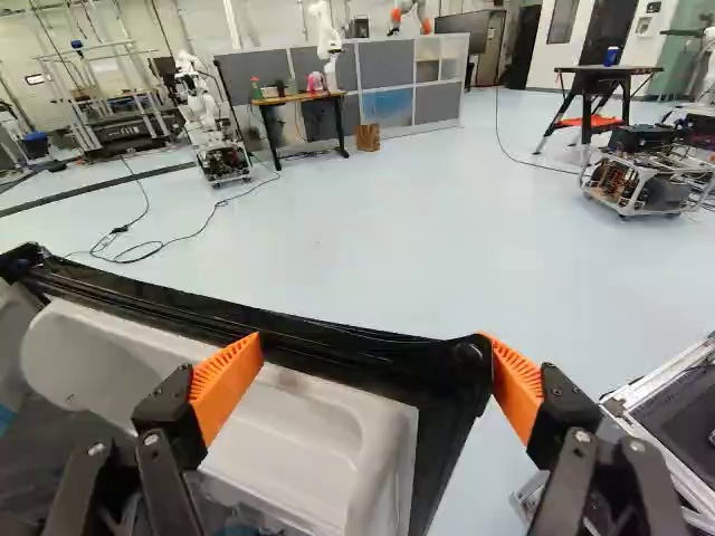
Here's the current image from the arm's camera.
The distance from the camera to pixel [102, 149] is 4.5m.
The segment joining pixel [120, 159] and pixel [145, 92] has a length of 1.4m.
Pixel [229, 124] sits 2.9m from the camera.
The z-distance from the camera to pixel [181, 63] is 2.3m.
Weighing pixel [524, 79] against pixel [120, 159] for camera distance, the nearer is pixel [120, 159].
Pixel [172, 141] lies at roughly 4.8m from the camera.
